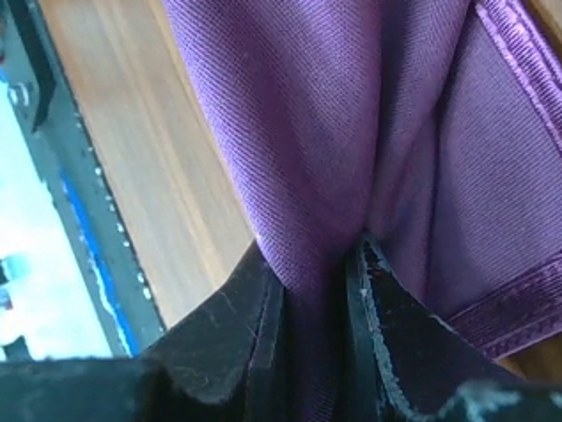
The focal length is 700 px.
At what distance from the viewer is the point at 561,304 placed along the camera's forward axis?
4.40 inches

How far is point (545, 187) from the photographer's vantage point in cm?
10.8

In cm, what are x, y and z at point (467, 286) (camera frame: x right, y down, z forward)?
(3.5, 1.4, 13.0)

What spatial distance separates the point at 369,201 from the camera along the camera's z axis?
124 mm

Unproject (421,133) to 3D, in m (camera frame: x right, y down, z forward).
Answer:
(0.025, -0.014, 0.123)

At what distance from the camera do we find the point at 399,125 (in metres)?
0.118

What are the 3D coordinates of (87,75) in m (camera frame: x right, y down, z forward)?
(-0.087, -0.062, 0.318)

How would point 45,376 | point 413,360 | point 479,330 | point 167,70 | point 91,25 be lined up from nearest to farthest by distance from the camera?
1. point 45,376
2. point 413,360
3. point 479,330
4. point 167,70
5. point 91,25

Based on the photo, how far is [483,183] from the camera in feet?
0.391

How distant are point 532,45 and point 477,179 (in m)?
0.027

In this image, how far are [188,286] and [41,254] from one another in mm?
296

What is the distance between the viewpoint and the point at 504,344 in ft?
0.412

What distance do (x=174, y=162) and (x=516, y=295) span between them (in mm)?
162

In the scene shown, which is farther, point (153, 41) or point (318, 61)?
point (153, 41)

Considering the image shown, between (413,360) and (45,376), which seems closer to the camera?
(45,376)

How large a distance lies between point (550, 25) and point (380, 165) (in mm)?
37

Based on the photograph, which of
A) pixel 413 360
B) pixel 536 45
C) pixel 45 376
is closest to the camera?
pixel 45 376

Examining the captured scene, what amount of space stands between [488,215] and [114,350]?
1.120 ft

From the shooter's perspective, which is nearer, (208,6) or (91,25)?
(208,6)

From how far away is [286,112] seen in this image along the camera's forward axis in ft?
0.357

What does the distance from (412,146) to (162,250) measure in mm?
200

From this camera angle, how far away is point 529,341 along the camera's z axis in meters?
0.120

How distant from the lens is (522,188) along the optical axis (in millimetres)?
112
